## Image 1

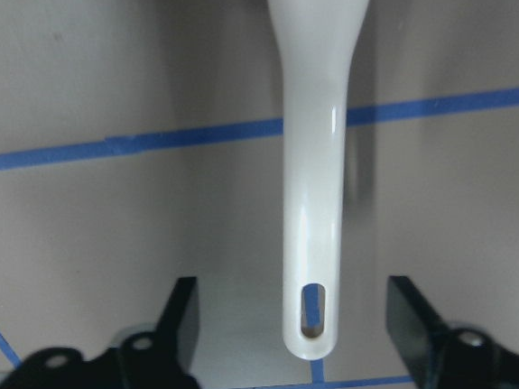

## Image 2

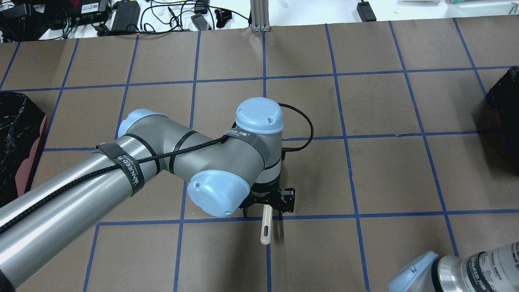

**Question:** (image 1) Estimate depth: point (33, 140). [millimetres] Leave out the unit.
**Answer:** 225

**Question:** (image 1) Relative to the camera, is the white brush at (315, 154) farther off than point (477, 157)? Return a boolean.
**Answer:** False

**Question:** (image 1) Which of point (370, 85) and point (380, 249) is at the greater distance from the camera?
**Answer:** point (380, 249)

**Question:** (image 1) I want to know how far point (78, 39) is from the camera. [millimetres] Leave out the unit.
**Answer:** 194

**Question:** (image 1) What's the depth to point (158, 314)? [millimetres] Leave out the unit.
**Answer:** 305

